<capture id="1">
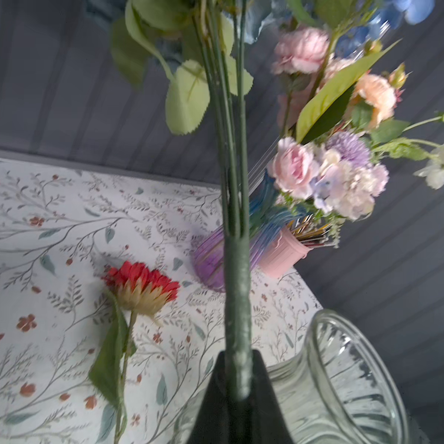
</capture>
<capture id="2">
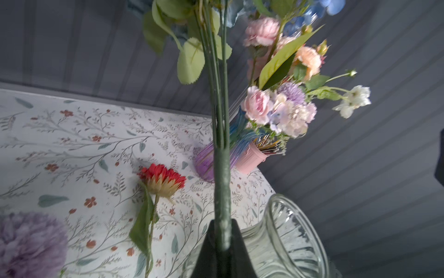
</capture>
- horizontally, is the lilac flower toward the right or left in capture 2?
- Right
